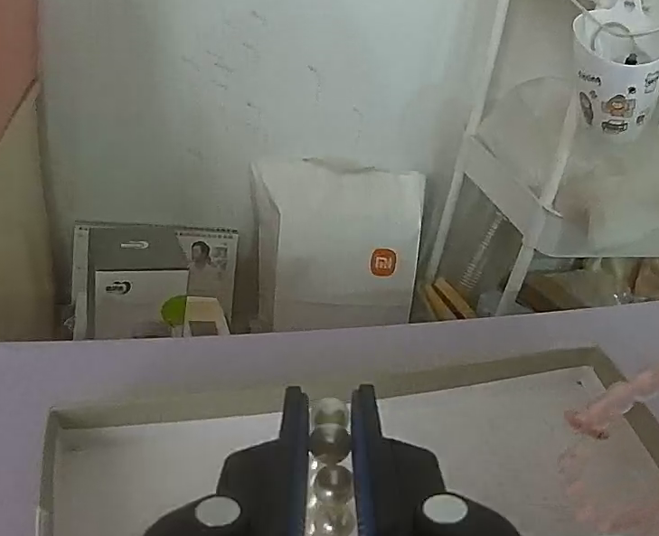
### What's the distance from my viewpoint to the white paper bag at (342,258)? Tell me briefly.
That's 0.787 m.

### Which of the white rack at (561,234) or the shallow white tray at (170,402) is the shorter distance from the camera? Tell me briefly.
The shallow white tray, I think.

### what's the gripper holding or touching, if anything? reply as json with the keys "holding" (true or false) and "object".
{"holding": true, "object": "a string of shiny pearl-like beads"}

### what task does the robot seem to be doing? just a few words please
picking up or placing beaded jewellery

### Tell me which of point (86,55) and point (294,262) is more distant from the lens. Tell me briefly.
Point (294,262) is further away.

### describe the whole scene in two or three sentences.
a dark two-fingered gripper is over a shallow, light-coloured tray on a pale purple surface, with shiny round beads between its fingers and something pink and blurry at the right. behind it, a white bag with an orange logo and some flat packages stand against a scuffed pale wall. a white shelf unit on the right has a cup with cartoon pictures on it.

